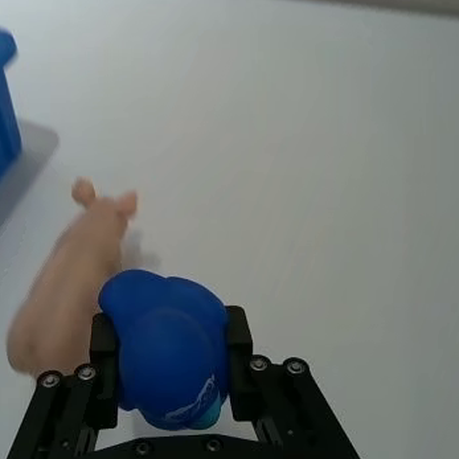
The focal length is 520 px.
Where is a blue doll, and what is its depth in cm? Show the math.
Position in the image: (169, 322)
Opposite edges: (119, 349), (225, 349)
Size in the image = 225 - 119 = 106 px
True size ≈ 3.1 cm
Depth = focal length × true size / size in the image = 520 × 3.1 / 106 = 15.2 cm
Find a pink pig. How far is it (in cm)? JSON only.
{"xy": [48, 336], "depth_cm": 18.2}
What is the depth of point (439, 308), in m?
0.239
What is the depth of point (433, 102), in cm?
33.2
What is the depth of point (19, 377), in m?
0.221
